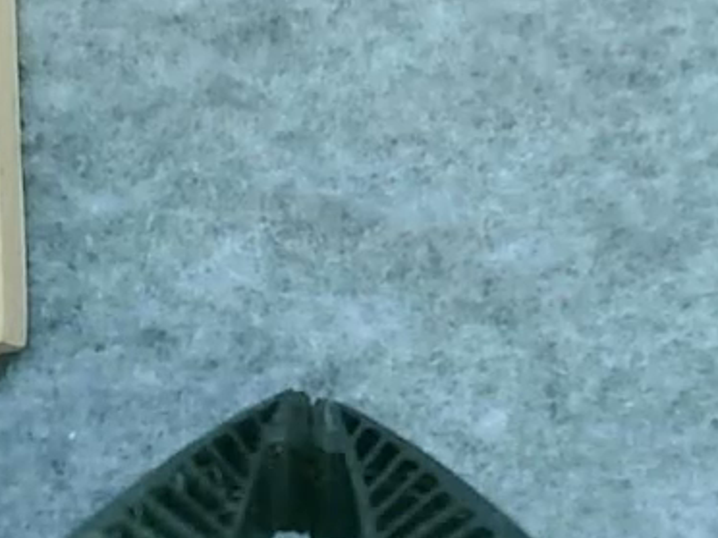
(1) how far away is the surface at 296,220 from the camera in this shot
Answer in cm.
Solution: The depth is 15.3 cm.
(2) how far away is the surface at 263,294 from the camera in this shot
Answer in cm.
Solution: The depth is 15.1 cm.
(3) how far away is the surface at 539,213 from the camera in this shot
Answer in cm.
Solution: The depth is 14.7 cm.
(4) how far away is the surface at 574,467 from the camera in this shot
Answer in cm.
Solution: The depth is 13.8 cm.
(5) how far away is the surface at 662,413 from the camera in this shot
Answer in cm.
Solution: The depth is 13.8 cm.
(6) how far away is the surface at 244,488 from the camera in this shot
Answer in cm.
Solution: The depth is 10.7 cm.
